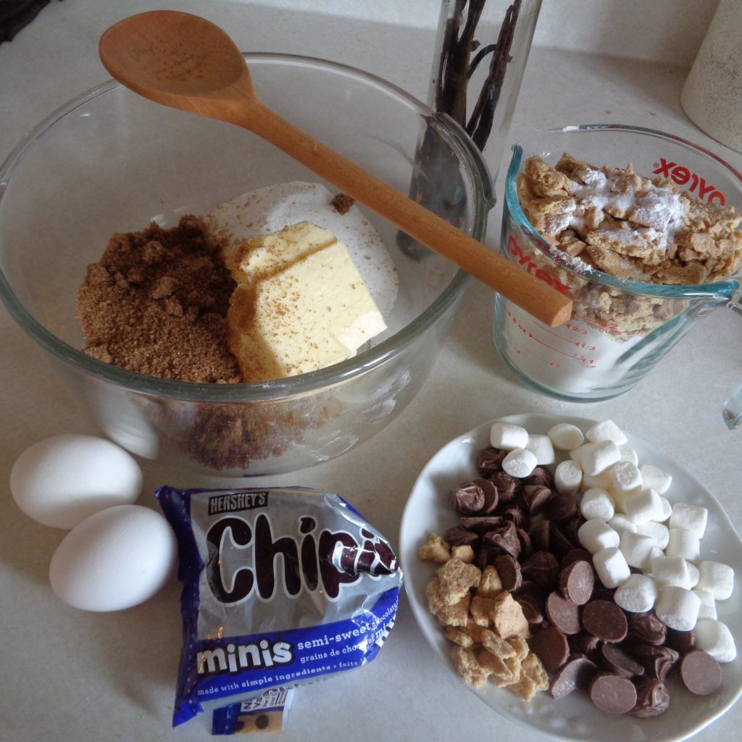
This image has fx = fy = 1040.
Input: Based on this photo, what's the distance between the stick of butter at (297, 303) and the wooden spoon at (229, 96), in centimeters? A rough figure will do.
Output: 11 cm
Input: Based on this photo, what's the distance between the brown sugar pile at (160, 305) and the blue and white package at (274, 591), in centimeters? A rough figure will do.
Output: 17 cm
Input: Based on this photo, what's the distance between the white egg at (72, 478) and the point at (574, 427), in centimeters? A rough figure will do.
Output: 24 cm
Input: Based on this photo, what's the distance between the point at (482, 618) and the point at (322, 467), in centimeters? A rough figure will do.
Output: 12 cm
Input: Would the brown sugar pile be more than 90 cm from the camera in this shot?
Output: no
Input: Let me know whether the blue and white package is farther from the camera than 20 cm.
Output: yes
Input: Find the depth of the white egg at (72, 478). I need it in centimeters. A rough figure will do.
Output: 47 cm
